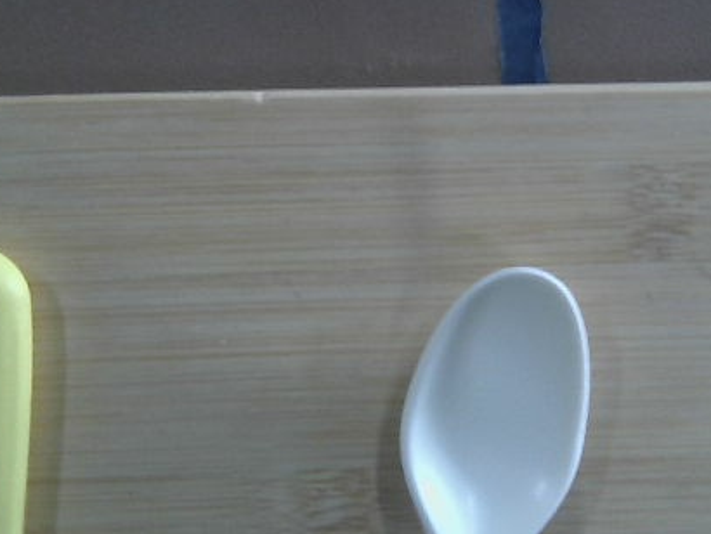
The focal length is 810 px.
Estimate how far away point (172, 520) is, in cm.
15.4
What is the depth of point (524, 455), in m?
0.15
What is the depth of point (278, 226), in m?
0.15
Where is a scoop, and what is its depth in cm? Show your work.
Pixel: (500, 389)
Opposite edges: (403, 455), (580, 455)
Apparent size = 580 - 403 = 177 px
Physical size ≈ 3.3 cm
Distance from the camera = focal length * physical size / apparent size = 810 * 3.3 / 177 = 15.1 cm
